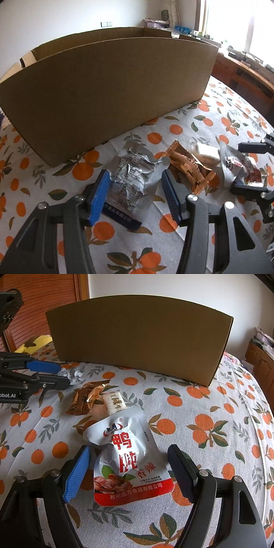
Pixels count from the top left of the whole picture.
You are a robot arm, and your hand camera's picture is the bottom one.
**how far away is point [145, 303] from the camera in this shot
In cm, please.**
It's 11.8 centimetres away.

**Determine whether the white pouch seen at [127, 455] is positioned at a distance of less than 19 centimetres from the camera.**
Yes.

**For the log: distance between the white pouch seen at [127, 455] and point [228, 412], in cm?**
15.6 centimetres or so.

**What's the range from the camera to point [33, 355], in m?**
0.279 metres, roughly.

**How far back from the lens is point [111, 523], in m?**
About 0.075 metres.

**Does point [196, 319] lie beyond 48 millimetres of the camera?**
Yes.

